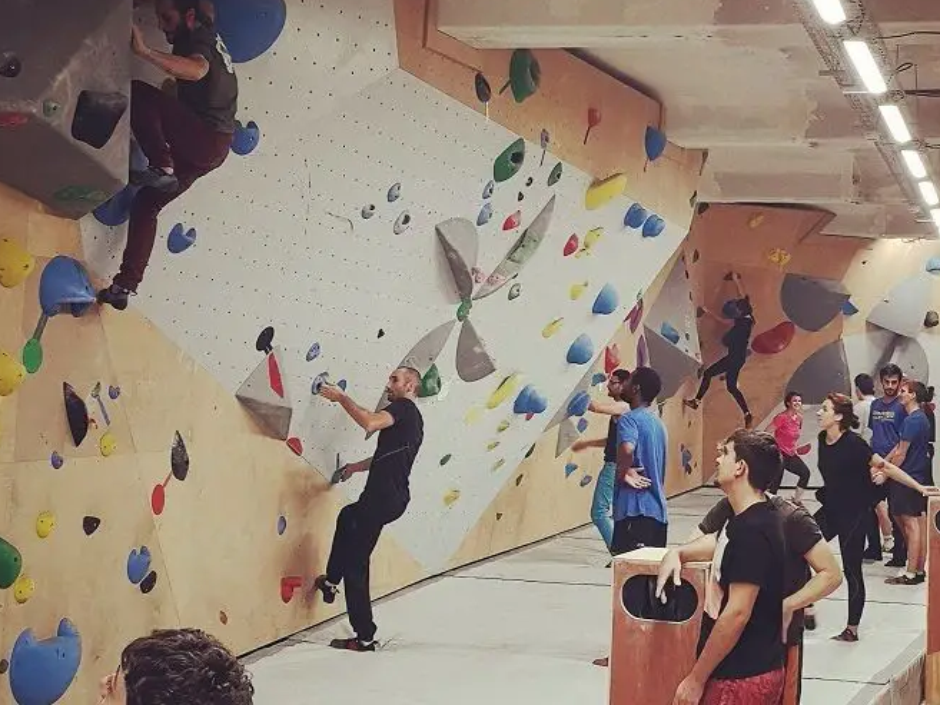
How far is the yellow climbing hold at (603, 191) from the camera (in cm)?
1050.8
